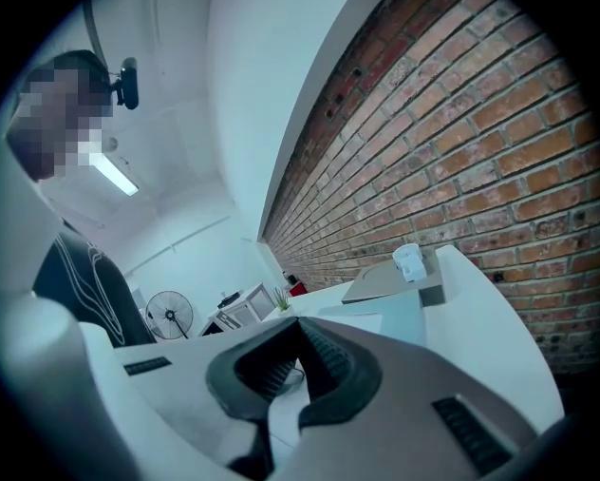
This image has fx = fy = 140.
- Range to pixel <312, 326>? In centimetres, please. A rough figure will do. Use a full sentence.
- The distance between the lens and pixel <312, 326> is 9 cm.
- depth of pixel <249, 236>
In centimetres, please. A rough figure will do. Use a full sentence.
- The estimated depth of pixel <249, 236> from the camera is 248 cm.
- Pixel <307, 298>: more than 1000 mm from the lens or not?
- No
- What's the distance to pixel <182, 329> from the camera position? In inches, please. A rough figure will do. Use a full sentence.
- Looking through the camera, pixel <182, 329> is about 61 in away.
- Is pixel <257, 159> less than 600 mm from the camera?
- No
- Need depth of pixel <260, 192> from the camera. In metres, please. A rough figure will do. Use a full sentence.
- Pixel <260, 192> lies at roughly 1.11 m from the camera.
